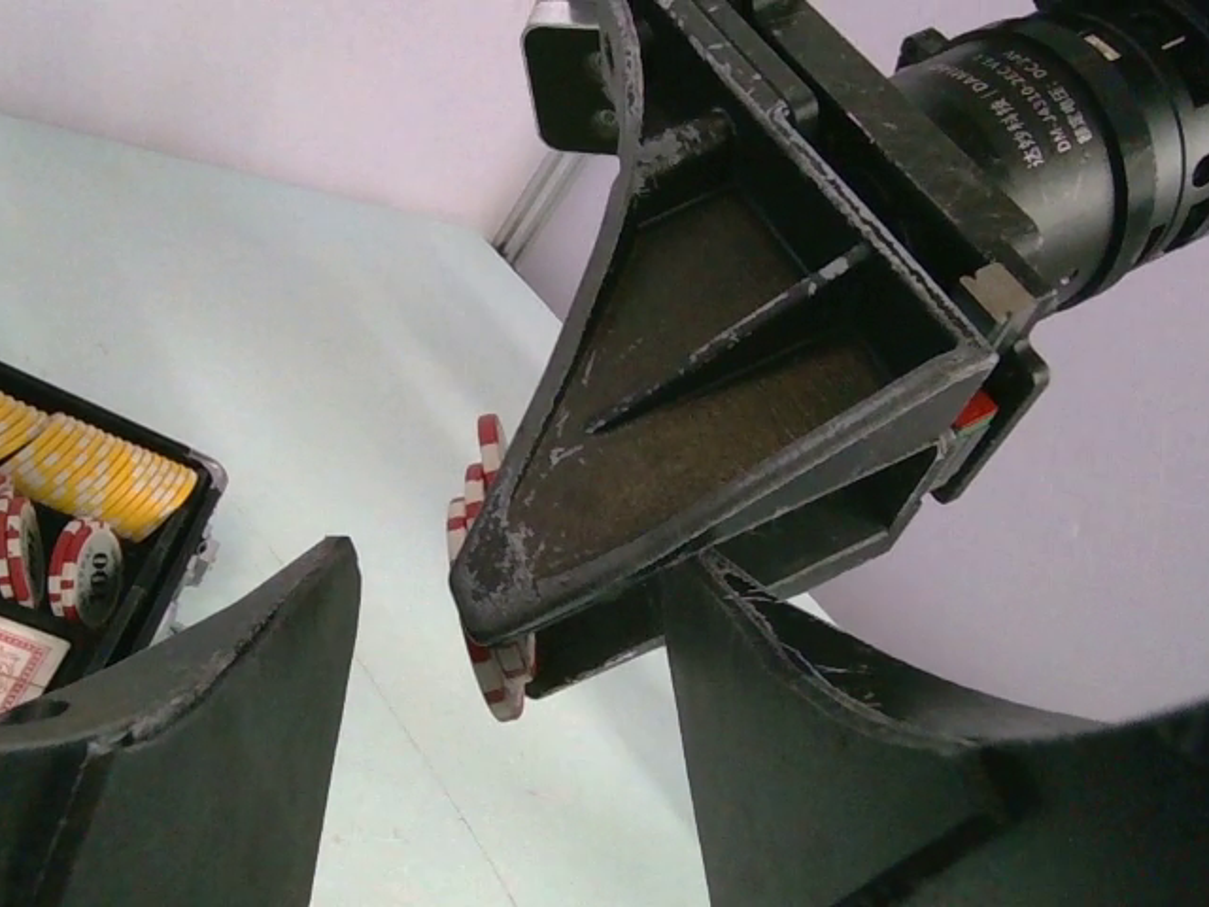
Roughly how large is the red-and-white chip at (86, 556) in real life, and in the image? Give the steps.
Physical size ≈ 3.5 cm
Endpoints: (80, 623), (90, 519)
Apparent size = √((90 − 80)² + (623 − 519)²) = 104 px
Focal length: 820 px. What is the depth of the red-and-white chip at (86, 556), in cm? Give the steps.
Depth = focal length × physical size / apparent size = 820 × 3.5 / 104 = 27.6 cm
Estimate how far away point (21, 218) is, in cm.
45.5
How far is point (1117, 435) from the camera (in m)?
0.59
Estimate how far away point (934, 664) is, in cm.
68.3
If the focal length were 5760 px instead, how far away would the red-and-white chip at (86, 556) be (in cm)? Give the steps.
Depth = focal length × physical size / apparent size = 5760 × 3.5 / 104 = 193.8 cm
